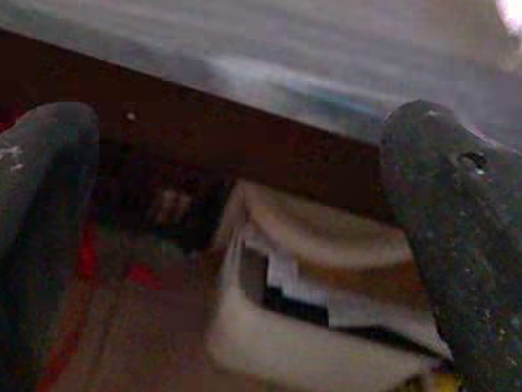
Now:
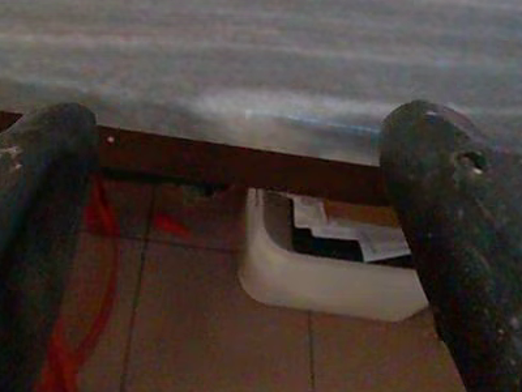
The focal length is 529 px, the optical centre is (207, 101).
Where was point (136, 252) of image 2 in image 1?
[108, 300]
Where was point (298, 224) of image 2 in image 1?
[270, 282]
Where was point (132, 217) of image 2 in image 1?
[110, 265]
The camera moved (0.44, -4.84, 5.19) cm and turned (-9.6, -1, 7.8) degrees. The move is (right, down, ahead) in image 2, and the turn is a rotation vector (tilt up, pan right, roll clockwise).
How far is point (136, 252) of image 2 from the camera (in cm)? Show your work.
Match in image 1: (108, 300)
Lens distortion: small
With the camera's turn undone = (108, 300) rotated by (9.6, 1, -7.8) degrees = (143, 214)
Parallax in y = 214 - 252 = -38 px
Pixels from centre = 214 - 101 = 113 px
Depth = (focal length * move down - pixels from centre * move ahead) / parallax = (529 * (-4.84) - 113 * 5.19) / (-38) = (-2560.36 - 586.47) / (-38) = -3146.83 / (-38) = 82.8 cm
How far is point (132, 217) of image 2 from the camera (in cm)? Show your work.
Match in image 1: (110, 265)
Lens distortion: small
With the camera's turn undone = (110, 265) rotated by (9.6, 1, -7.8) degrees = (139, 182)
Parallax in y = 182 - 217 = -35 px
Pixels from centre = 182 - 101 = 81 px
Depth = (focal length * move down - pixels from centre * move ahead) / parallax = (529 * (-4.84) - 81 * 5.19) / (-35) = (-2560.36 - 420.39) / (-35) = -2980.75 / (-35) = 85.2 cm
